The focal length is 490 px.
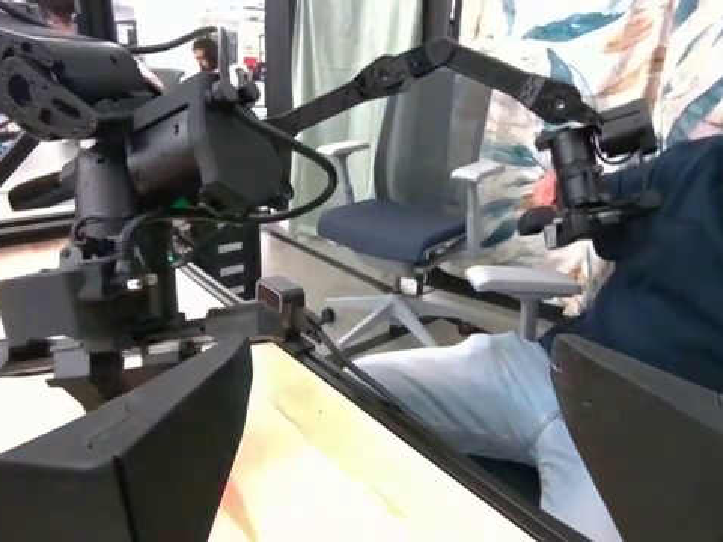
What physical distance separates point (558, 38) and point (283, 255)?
172.1 cm

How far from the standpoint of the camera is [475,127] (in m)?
2.030

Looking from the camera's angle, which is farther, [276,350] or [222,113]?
[276,350]

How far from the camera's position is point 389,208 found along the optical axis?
1996 millimetres

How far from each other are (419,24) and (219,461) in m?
2.449

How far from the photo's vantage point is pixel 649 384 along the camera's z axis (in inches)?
3.02

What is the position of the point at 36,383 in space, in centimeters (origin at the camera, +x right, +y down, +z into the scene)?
(-26.6, 9.2, 39.8)

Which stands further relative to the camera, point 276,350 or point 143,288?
point 276,350

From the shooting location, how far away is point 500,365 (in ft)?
2.475

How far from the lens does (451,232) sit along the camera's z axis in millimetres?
1758

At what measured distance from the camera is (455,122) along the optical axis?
2.071 m

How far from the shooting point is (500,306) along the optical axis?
210.2 centimetres

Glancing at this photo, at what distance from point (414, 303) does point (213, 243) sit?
1.292 m

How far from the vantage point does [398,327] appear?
6.517 ft

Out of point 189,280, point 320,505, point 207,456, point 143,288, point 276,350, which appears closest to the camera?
point 207,456

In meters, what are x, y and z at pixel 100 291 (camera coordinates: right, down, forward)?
(-0.133, 0.010, 0.248)

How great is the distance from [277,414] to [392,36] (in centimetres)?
240.9
